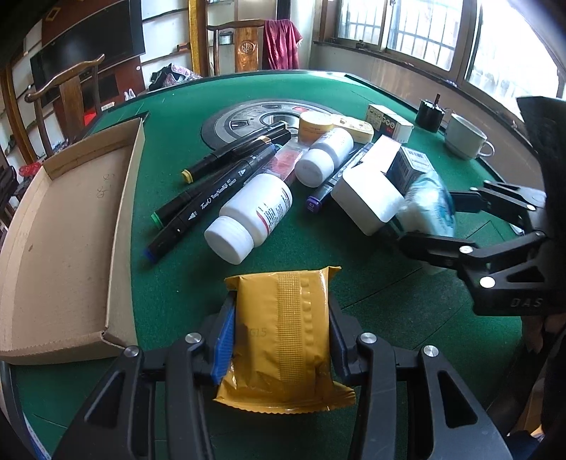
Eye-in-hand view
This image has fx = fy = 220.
Give me the depth of point (x=339, y=133). Reply in plain English.
The distance from the camera to point (x=339, y=133) is 0.197m.
Along the viewing direction, how far away is point (x=416, y=153)? Reply in plain English.
Measured from the camera, point (x=416, y=153) is 0.189m away.
Who is nearer to the camera, point (x=454, y=292) or point (x=189, y=88)? Reply in plain English.
Checking point (x=454, y=292) against point (x=189, y=88), the one with less depth is point (x=454, y=292).
What's the camera depth reading for point (x=375, y=178)? Reply in plain English.
By my estimate, point (x=375, y=178) is 0.155m from the camera.
What depth would a depth sensor at the camera report for point (x=377, y=327)? Reply in plain English.
Point (x=377, y=327) is at a depth of 0.121m.
How far off is point (x=345, y=213) from whoever took this picture? Reply in plain English.
From where the picture was taken, point (x=345, y=213) is about 0.176m away.
